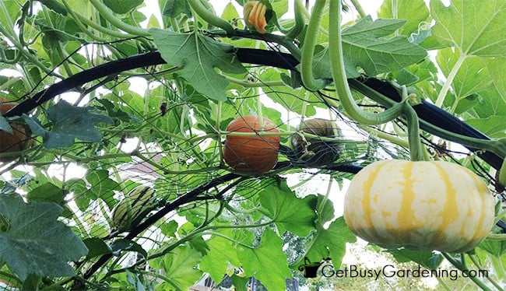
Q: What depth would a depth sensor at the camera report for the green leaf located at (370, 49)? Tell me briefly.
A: About 1.140 metres.
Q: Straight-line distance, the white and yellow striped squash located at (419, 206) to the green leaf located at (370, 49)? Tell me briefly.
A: About 0.247 metres, straight-line.
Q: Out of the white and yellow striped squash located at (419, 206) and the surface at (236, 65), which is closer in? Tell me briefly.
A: Looks like the white and yellow striped squash located at (419, 206).
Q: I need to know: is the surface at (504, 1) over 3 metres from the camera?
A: no
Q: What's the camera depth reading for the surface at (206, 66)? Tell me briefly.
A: Approximately 1.185 metres.
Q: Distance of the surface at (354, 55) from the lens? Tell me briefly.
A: Its depth is about 1.148 metres.
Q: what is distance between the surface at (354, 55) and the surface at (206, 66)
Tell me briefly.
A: Roughly 0.219 metres.
